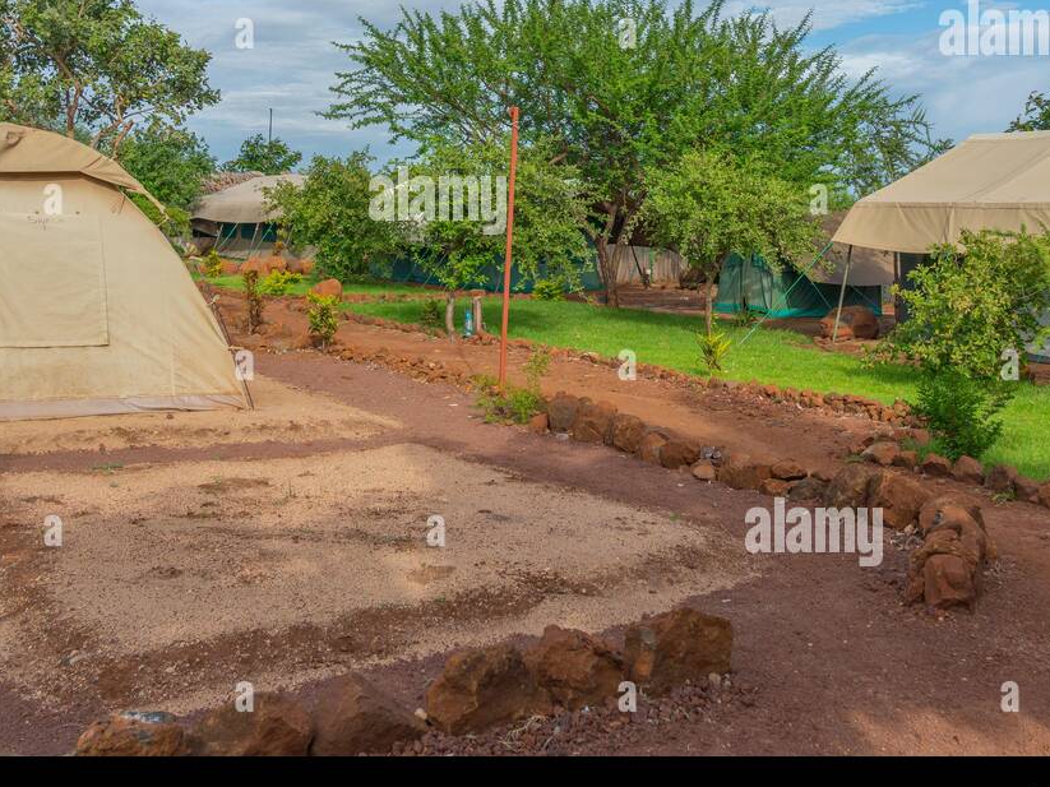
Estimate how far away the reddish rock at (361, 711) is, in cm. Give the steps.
Opposite edges: (313, 725), (425, 725)
Real span ≈ 38.7 cm
Apparent span = 425 − 313 = 112 px
Focal length ≈ 1090 px
Distance from the camera = focal length × real span ÷ apparent span = 1090 × 38.7 ÷ 112 = 376.6 cm
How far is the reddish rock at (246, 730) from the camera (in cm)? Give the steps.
Opposite edges: (194, 730), (313, 730)
Real span ≈ 38.8 cm
Apparent span = 313 − 194 = 119 px
Distance from the camera = focal length × real span ÷ apparent span = 1090 × 38.8 ÷ 119 = 355.4 cm
